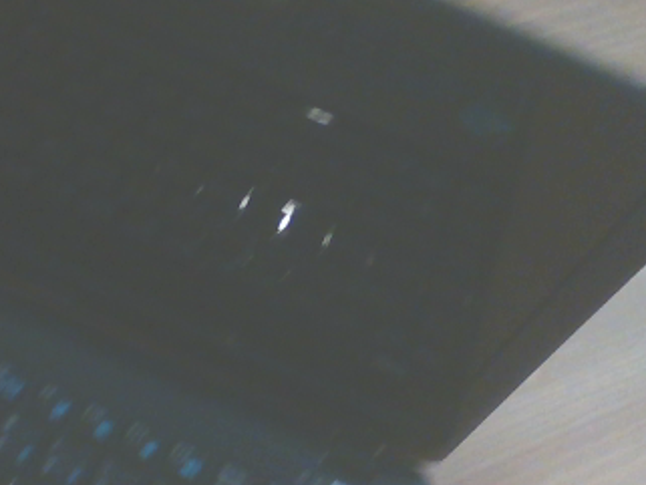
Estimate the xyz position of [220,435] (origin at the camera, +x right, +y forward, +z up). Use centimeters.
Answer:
(-3.4, 40.5, -6.5)

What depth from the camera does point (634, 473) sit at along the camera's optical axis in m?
0.45

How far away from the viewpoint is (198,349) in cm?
41.3

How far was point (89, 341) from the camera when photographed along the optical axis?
16.07 inches

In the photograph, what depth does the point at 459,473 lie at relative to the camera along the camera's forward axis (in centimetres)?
43.9

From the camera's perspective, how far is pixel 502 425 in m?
0.45

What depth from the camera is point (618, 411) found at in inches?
18.03

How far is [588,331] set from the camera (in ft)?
1.53

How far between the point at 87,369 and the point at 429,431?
4.96 inches

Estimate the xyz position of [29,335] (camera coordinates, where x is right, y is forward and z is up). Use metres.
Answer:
(-0.098, 0.402, -0.031)

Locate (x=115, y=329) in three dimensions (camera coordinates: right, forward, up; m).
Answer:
(-0.070, 0.410, -0.030)

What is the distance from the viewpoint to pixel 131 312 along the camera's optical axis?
0.41 meters

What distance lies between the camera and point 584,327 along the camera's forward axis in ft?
1.53
